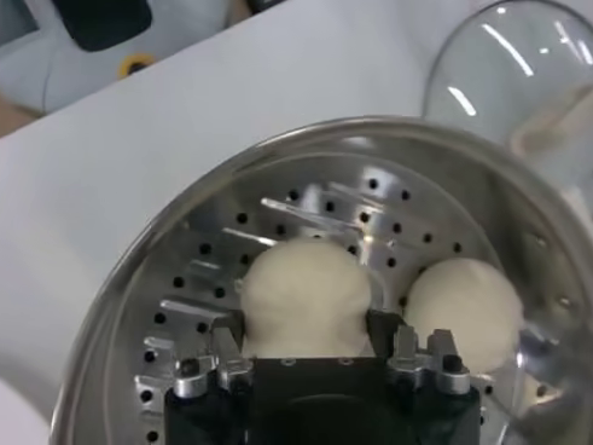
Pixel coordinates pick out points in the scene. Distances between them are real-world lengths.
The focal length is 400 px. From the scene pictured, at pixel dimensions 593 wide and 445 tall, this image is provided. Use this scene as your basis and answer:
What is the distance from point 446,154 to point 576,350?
5.95 inches

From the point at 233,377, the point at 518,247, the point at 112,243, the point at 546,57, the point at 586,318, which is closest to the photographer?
the point at 233,377

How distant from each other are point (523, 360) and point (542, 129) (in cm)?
25.3

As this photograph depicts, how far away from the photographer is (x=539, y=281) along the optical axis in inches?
10.27

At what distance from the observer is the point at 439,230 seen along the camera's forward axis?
27.7 centimetres

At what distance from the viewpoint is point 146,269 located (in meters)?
0.22

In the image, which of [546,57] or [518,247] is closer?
[518,247]

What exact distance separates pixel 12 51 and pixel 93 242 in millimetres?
704

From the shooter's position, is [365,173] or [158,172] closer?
[365,173]

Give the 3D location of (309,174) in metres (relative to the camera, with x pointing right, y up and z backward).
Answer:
(0.008, 0.030, -0.251)

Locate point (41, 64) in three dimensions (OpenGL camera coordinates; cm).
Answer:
(-52.8, 32.6, -81.2)

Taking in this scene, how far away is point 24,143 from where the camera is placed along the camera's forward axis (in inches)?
13.37

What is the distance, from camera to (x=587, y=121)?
0.48 meters

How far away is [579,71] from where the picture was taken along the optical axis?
48.6cm

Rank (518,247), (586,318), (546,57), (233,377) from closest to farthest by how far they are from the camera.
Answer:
(233,377)
(586,318)
(518,247)
(546,57)

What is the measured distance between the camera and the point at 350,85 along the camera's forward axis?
0.42 metres

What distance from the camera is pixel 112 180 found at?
1.176 ft

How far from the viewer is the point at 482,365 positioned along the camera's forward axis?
241 mm

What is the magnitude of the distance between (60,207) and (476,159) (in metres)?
0.33

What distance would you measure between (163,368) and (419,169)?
0.20 meters

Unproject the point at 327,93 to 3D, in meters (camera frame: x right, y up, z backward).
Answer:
(0.032, 0.132, -0.412)

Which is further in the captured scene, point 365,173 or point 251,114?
point 251,114

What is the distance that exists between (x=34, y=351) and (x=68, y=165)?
0.17m
